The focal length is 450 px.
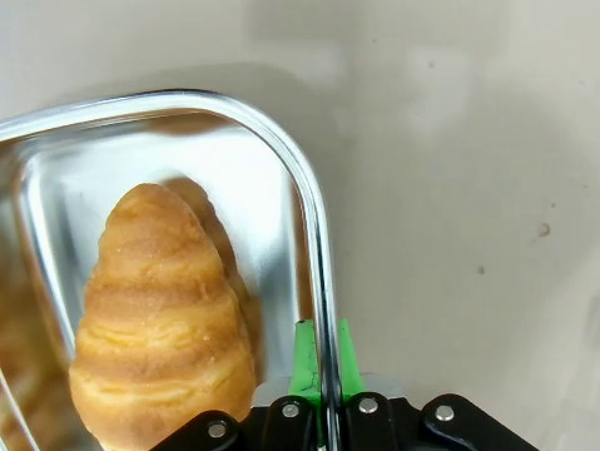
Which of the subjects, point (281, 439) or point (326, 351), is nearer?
point (281, 439)

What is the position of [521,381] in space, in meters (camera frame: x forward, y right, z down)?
(0.165, 0.091, 0.064)

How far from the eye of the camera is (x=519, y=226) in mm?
144

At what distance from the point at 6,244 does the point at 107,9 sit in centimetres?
10.0

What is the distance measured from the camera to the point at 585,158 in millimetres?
132

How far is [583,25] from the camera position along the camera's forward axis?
0.117 meters

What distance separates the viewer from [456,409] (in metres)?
0.096

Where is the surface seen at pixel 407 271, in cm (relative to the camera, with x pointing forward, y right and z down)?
(15.4, 3.7, 1.6)

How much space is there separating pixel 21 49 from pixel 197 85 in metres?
0.076

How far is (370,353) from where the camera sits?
6.63 inches

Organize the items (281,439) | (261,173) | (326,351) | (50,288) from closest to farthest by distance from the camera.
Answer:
(281,439), (326,351), (261,173), (50,288)

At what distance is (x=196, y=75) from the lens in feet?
0.459

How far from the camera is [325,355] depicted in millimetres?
123

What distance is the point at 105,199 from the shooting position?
0.153 meters

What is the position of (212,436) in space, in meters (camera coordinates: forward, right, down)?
(0.092, -0.020, 0.046)

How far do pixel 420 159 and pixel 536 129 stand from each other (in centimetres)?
4.0

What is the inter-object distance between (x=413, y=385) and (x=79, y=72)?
0.174 metres

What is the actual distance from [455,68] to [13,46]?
0.524 feet

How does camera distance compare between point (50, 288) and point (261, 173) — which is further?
point (50, 288)

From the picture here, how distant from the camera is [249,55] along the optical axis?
13.6 cm

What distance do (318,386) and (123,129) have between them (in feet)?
0.337

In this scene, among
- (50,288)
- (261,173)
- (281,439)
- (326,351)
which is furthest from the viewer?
(50,288)
